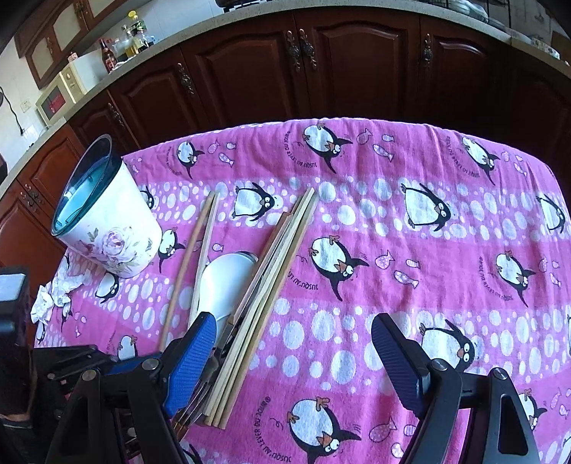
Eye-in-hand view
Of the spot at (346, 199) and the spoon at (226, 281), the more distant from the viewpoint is the spot at (346, 199).
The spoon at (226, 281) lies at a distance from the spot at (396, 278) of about 148 mm.
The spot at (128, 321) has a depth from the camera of 204 mm.
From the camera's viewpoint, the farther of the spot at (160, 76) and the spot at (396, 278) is the spot at (160, 76).
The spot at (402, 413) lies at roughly 110 mm from the camera.
